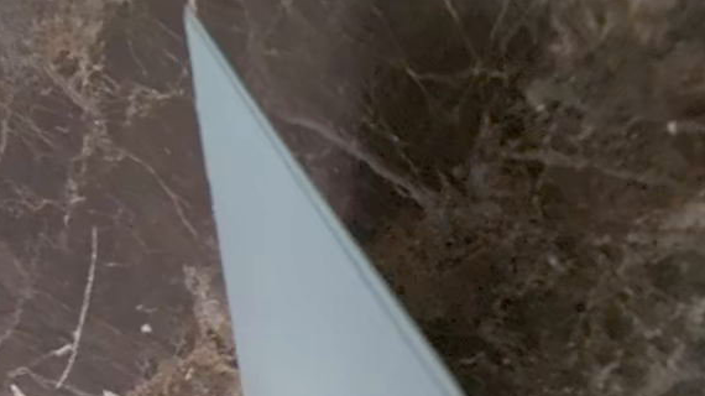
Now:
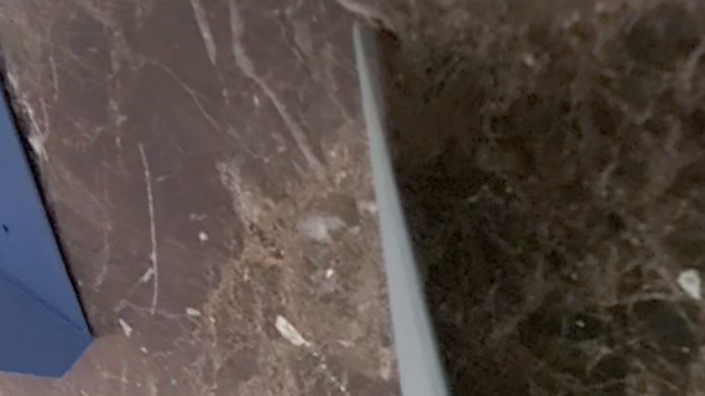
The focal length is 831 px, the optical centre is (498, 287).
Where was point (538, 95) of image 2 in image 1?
[555, 292]
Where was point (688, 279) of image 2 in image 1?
out of view
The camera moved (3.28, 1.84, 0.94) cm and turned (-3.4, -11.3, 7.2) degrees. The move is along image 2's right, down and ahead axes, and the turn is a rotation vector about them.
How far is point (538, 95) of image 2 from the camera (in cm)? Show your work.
In image 1: (555, 292)
Lens distortion: small, but non-square pixels can throw off triangulation
Depth: about 13.8 cm
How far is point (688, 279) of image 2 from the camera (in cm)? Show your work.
In image 1: out of view, so can't triangulate
Depth: about 13.8 cm
